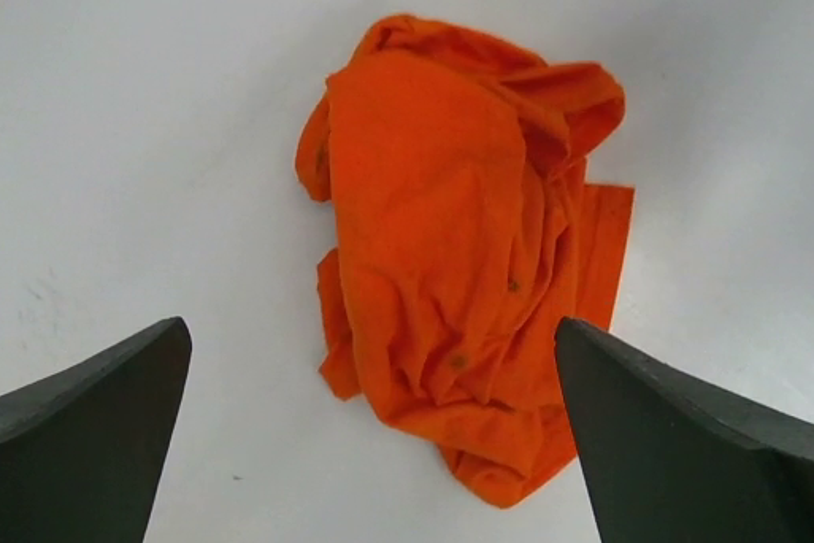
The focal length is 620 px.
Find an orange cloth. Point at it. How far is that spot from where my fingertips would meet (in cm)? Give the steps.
Where the fingertips would meet: pixel (368, 332), depth: about 14.9 cm
Orange cloth: pixel (448, 143), depth: about 32.4 cm
Forward = object depth - fingertip depth = 32.4 - 14.9 = 17.5 cm
Right of the fingertips: about 3.9 cm
Down from the fingertips: about -7.8 cm
Distance = sqrt(forward^2 + right^2 + down^2) = sqrt(17.5^2 + 3.9^2 + (-7.8)^2) = 19.6 cm
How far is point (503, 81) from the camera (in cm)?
36.6
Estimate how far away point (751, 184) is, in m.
0.374
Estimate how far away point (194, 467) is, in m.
0.423
